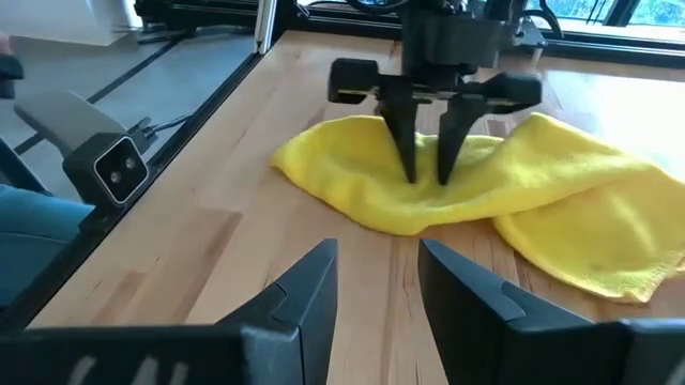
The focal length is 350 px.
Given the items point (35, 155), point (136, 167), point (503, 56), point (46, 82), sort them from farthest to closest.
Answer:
point (46, 82) > point (35, 155) > point (503, 56) > point (136, 167)

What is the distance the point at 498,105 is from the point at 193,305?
0.290 metres

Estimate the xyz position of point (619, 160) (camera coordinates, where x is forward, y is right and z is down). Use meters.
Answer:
(0.279, 0.221, -0.027)

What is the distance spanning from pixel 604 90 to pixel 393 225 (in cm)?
43.0

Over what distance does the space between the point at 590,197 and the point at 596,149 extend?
0.141 feet

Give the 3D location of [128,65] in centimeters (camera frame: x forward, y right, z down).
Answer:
(238.2, -151.2, -89.1)

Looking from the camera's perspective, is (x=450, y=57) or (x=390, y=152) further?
(x=390, y=152)

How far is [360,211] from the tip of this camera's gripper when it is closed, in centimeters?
18.2

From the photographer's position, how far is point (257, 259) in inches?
10.28

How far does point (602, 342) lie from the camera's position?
0.039 metres

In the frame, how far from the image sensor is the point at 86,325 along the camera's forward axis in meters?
0.217

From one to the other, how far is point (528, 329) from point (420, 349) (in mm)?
178

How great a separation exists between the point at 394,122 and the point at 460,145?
0.062 m

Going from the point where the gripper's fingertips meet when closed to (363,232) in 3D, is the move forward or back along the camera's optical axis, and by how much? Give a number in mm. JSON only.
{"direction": "forward", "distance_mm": 175}

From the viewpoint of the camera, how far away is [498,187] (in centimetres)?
27.9

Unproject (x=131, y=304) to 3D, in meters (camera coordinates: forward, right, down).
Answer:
(0.230, -0.144, 0.074)

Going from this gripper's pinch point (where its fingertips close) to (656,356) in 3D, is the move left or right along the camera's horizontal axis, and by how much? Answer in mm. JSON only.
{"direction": "right", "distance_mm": 21}

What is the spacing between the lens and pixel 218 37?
110.44 inches

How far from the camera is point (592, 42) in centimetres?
59.2

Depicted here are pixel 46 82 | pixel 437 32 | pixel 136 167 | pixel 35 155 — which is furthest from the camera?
pixel 46 82

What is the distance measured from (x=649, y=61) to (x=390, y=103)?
1.798 ft

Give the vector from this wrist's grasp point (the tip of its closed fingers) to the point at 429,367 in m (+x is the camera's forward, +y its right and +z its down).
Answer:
(0.100, 0.039, 0.086)

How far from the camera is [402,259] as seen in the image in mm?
267

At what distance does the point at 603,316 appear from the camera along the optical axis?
23.7 centimetres

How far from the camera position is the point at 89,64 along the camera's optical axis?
7.814ft

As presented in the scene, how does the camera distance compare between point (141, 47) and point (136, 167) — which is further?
point (141, 47)

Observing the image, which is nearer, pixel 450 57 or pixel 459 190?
pixel 450 57
